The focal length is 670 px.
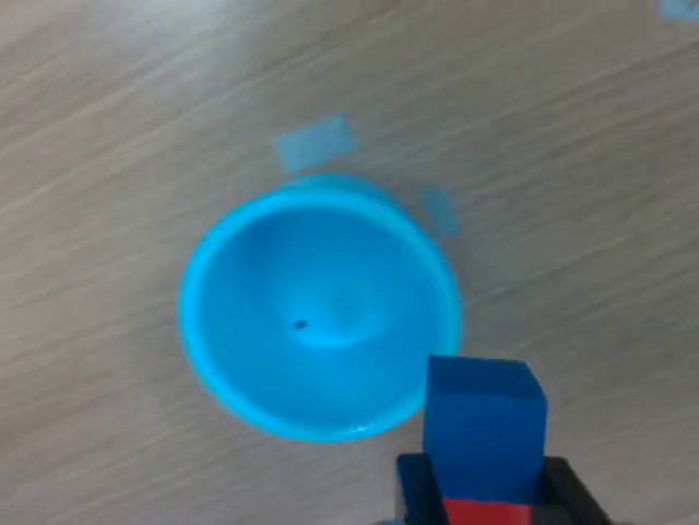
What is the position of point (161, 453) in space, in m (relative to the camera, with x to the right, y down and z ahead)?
(-0.096, 0.097, 0.346)

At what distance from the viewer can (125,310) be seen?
32.0 cm

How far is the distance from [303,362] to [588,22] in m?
0.185

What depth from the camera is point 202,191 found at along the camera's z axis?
0.983 feet

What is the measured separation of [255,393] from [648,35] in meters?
0.212

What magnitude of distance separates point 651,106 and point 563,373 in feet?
0.416

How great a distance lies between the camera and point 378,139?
289mm

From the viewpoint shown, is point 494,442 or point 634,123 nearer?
point 494,442

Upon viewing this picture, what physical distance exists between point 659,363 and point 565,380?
43 mm

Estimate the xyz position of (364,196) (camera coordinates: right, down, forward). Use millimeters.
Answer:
(5, -23, 226)

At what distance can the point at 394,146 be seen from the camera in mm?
289

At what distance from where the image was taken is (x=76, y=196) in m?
0.303

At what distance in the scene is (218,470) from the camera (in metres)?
0.348

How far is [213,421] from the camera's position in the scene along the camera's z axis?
338 mm

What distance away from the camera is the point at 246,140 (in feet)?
0.955

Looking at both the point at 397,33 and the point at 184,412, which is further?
the point at 184,412

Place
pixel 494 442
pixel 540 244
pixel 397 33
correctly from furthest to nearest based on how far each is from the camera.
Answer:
pixel 540 244 > pixel 397 33 > pixel 494 442

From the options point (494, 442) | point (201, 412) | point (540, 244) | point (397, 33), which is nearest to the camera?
point (494, 442)

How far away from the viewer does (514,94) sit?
0.280 m

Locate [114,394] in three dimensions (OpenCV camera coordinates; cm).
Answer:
(-11.7, 6.5, 33.6)

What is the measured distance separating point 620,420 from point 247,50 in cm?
24.5

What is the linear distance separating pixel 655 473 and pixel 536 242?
5.44 inches
